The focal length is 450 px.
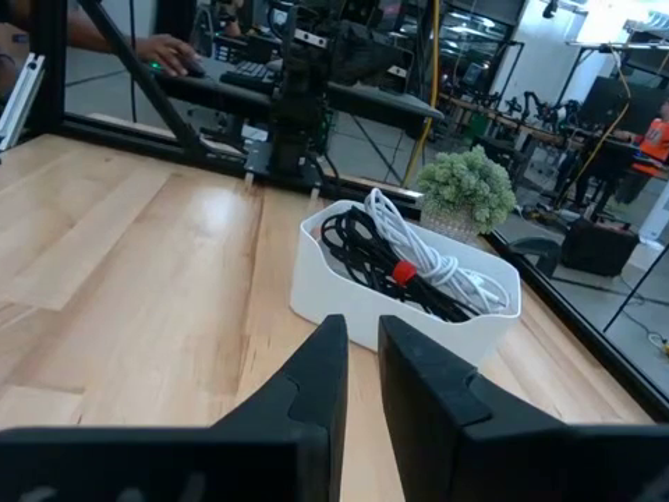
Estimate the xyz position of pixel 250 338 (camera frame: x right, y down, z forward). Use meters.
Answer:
(-0.070, 0.072, 0.372)

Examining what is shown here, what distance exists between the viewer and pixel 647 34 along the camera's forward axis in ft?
14.58

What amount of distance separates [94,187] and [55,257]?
179 millimetres

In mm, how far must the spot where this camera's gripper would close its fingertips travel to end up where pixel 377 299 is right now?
274

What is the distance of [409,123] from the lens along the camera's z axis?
1.19 m

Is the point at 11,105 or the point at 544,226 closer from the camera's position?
the point at 11,105

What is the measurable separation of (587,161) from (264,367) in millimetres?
3977

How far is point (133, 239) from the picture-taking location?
45.8 cm

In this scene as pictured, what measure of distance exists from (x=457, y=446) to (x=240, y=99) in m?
1.13

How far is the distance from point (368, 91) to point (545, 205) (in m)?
3.15

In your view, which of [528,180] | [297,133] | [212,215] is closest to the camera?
[212,215]

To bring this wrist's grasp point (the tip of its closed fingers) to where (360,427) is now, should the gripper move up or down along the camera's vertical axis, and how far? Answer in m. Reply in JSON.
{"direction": "down", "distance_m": 0.105}

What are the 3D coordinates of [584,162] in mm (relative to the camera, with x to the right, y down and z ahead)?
(2032, -718, 3700)

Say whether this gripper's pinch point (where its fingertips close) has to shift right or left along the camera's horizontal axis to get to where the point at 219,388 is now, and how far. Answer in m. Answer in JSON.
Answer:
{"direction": "left", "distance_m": 0.088}

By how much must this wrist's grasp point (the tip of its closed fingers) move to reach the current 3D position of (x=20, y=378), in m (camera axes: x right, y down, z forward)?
(-0.201, 0.059, 0.161)

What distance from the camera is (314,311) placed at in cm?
41.4

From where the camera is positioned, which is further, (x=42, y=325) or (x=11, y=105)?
(x=11, y=105)

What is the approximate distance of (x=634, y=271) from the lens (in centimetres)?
359.6

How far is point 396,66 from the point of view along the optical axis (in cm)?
62.5

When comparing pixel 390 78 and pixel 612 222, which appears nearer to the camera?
pixel 390 78

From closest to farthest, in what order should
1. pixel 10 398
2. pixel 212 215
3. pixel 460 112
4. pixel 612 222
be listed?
1. pixel 10 398
2. pixel 212 215
3. pixel 612 222
4. pixel 460 112

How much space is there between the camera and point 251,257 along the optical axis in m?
0.50

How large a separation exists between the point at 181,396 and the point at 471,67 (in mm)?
5060

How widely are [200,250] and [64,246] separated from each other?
0.414 feet

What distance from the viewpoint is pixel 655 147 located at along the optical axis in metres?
3.59

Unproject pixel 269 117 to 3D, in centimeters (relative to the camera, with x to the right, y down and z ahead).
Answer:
(-10.3, -20.9, 71.0)

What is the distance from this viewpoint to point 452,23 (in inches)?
183.19
